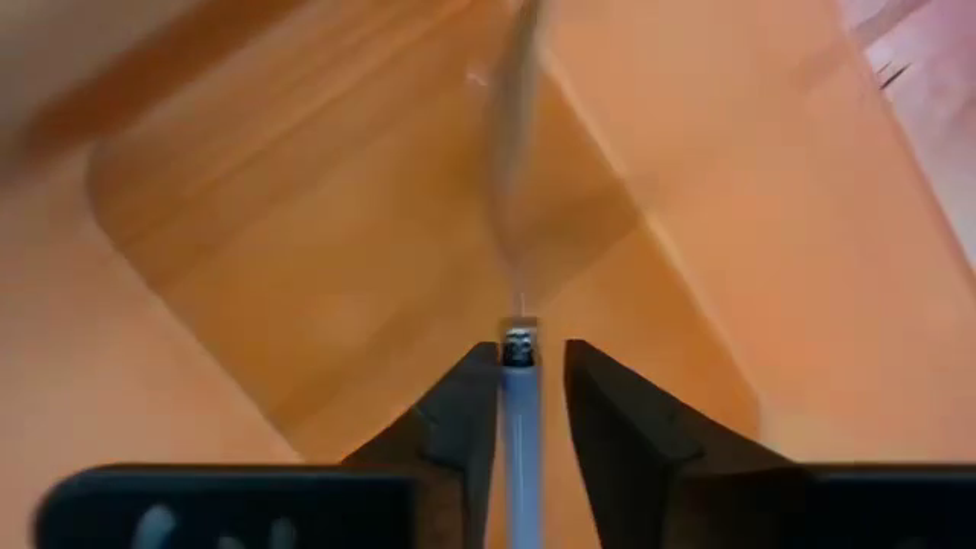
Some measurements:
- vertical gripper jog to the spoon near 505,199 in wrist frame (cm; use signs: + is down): -3
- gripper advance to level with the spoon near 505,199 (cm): 3
